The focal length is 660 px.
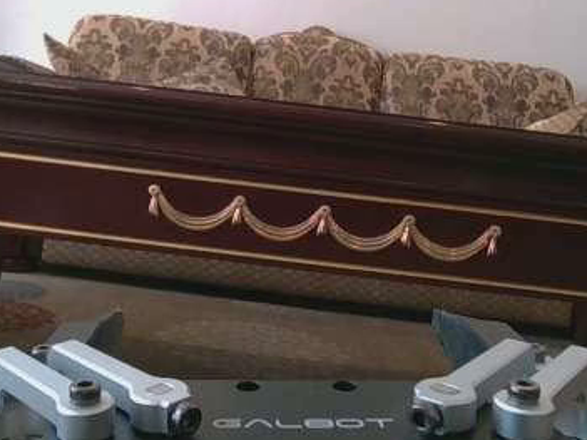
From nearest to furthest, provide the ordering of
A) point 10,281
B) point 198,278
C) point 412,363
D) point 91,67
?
point 412,363
point 10,281
point 198,278
point 91,67

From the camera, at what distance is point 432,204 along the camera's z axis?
2.816 feet

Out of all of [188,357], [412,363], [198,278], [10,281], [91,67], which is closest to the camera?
[188,357]

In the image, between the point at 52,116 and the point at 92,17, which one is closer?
the point at 52,116

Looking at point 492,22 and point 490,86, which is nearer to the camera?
point 490,86

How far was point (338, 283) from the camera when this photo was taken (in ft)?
6.652

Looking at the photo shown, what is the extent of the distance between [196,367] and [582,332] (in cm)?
94.1

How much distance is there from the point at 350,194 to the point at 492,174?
0.182 m

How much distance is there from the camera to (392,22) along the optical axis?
2.910m

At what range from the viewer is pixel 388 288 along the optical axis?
80.27 inches

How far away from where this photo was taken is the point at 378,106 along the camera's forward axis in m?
2.597

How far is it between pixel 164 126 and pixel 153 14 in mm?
2240

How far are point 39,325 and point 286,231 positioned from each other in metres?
0.898

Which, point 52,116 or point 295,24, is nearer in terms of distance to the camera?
point 52,116

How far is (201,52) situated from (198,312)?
3.865ft

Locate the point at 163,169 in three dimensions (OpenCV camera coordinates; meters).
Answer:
(-0.170, -0.066, 0.843)

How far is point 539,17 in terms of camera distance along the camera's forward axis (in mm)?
2928

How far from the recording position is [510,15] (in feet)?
9.592

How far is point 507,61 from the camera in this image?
294.3 cm

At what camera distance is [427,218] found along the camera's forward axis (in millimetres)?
860

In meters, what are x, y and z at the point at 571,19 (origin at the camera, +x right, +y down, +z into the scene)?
(1.231, -0.895, 2.933)

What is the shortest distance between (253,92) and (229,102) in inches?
71.15

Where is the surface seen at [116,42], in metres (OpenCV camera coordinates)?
(-0.714, -0.715, 2.557)
